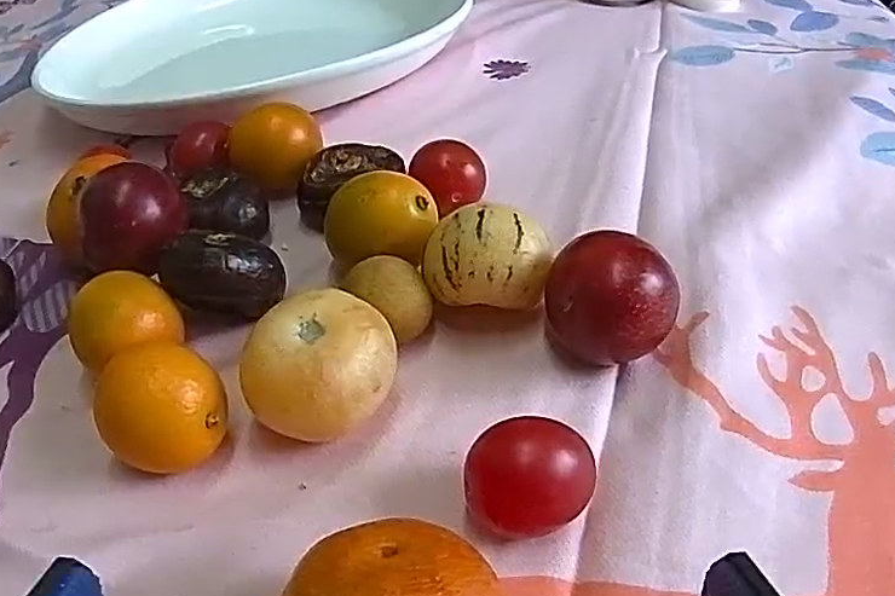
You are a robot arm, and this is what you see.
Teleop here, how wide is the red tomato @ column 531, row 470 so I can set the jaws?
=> about 3.1cm
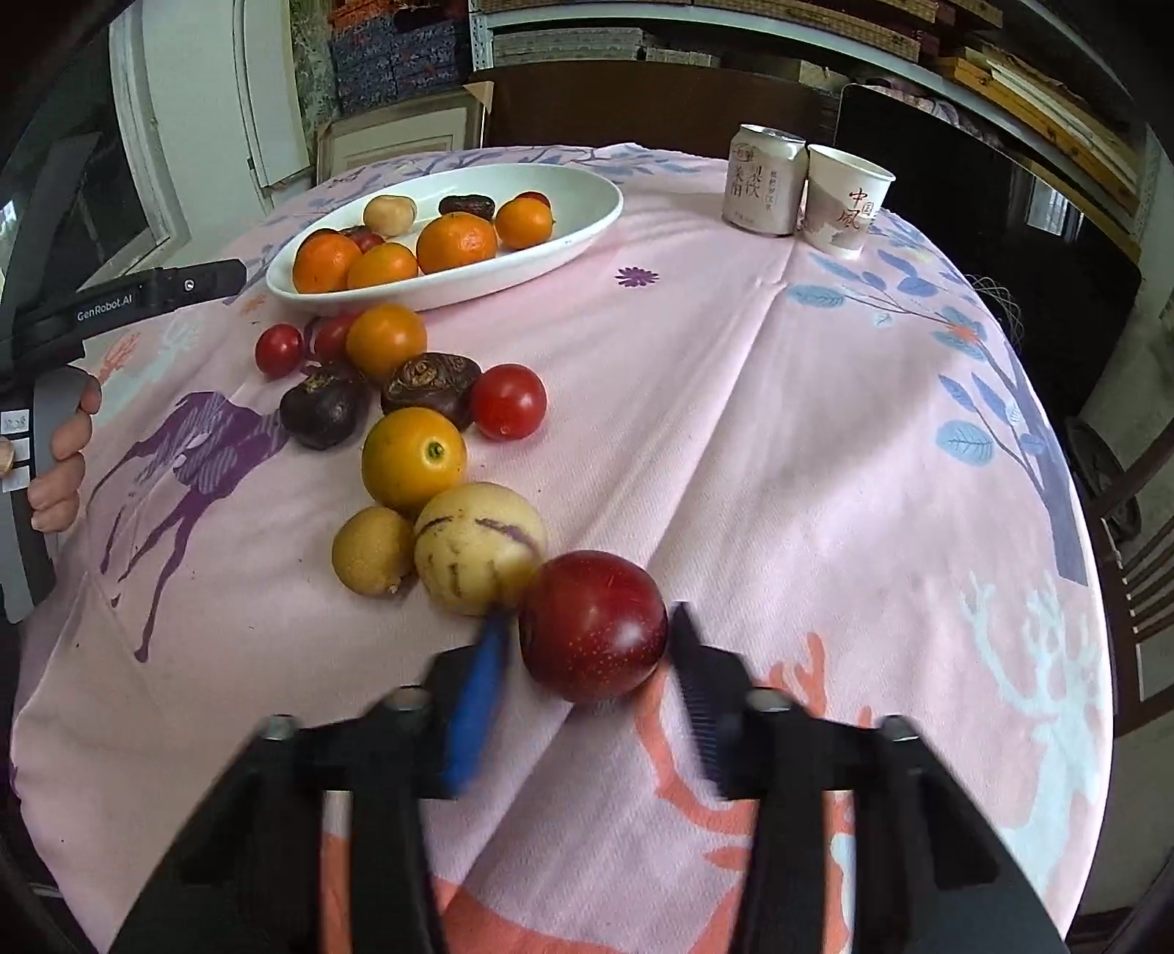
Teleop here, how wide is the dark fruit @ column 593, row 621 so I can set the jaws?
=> about 3.6cm
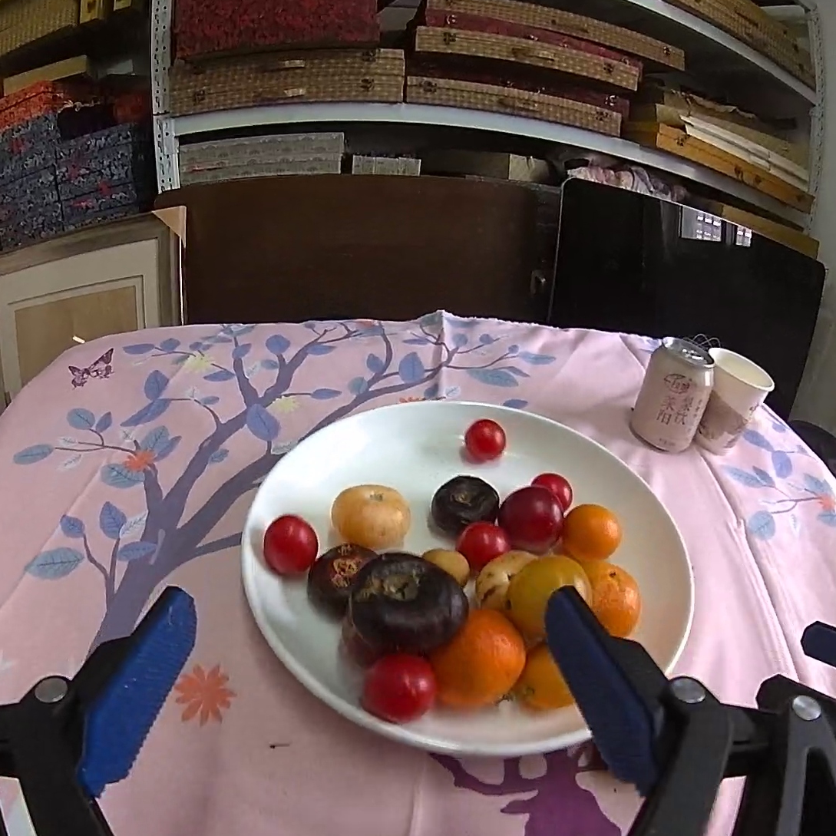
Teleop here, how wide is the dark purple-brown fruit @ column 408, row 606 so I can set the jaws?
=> about 4.4cm
